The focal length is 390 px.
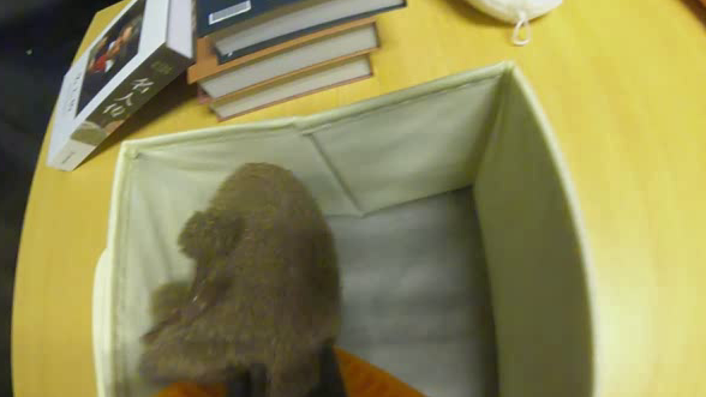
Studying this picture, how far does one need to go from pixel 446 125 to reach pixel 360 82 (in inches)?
7.71

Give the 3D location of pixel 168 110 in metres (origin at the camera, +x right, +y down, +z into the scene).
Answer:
(-0.216, -0.122, 0.422)

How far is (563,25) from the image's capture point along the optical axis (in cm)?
34.7

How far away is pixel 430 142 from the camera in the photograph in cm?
20.9

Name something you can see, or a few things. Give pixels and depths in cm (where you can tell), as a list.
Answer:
- round wooden table [621, 145]
- fuzzy brown shoe [256, 277]
- single book [120, 67]: 33.3 cm
- open storage box [538, 228]: 16.4 cm

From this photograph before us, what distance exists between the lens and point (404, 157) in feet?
0.735

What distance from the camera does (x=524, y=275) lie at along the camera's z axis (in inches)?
7.43

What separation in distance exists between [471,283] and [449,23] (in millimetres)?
297

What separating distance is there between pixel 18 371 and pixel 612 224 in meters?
0.708

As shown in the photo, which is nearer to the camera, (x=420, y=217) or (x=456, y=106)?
(x=456, y=106)

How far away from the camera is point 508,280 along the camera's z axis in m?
0.223

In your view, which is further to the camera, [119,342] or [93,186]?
[93,186]

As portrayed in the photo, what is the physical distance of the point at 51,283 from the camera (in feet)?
1.236

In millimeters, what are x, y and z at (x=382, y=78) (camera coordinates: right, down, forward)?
(31, -131, 362)

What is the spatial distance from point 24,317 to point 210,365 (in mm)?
479

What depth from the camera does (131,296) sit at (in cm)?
16.6

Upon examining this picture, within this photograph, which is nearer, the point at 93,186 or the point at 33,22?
the point at 93,186

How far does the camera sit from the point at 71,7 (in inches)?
20.92
